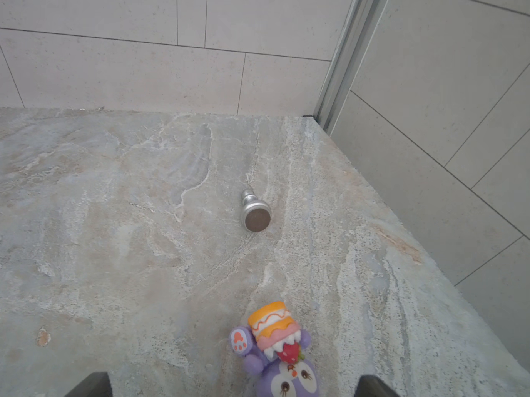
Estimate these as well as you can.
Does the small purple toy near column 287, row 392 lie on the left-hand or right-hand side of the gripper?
right

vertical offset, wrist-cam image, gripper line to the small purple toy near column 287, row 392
down by 0.045 m

